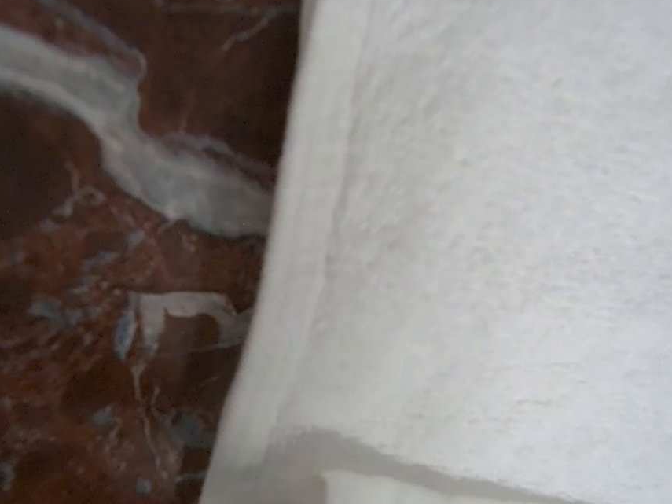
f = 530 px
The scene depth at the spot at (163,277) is eight centimetres.
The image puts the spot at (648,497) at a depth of twelve centimetres.
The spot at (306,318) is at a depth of nine centimetres.
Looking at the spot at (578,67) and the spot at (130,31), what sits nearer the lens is the spot at (130,31).
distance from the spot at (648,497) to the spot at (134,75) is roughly thirteen centimetres
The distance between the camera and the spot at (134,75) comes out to seven centimetres.
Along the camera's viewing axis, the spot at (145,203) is seven centimetres out.
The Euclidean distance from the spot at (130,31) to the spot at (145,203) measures two centimetres.
